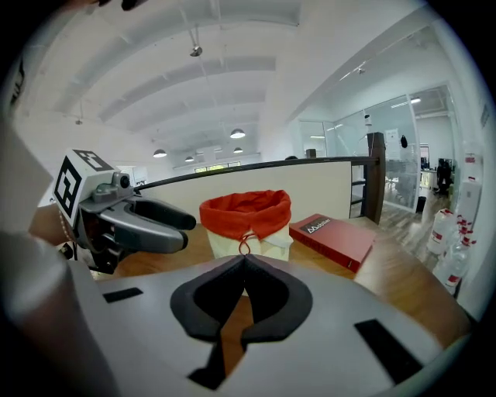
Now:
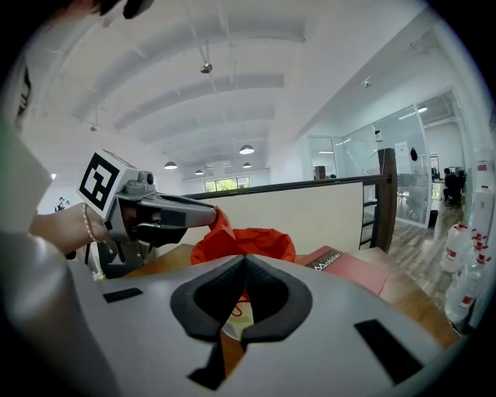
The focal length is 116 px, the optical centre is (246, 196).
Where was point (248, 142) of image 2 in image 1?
[239, 126]
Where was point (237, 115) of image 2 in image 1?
[227, 99]
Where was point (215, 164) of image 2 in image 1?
[205, 150]
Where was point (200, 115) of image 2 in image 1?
[188, 100]
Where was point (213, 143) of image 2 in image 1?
[203, 128]
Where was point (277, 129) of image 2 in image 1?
[269, 112]
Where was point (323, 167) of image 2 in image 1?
[314, 150]
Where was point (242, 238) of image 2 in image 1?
[241, 200]
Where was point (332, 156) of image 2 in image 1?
[324, 140]
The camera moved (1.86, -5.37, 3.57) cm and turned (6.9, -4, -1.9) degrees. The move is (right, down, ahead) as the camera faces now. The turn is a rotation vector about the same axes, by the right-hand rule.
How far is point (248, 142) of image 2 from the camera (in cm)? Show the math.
In image 1: (239, 126)
Lens distortion: too large to triangulate
Depth ≈ 467.3 cm
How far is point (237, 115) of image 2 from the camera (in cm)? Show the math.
In image 1: (227, 99)
Lens distortion: too large to triangulate
Depth ≈ 337.0 cm
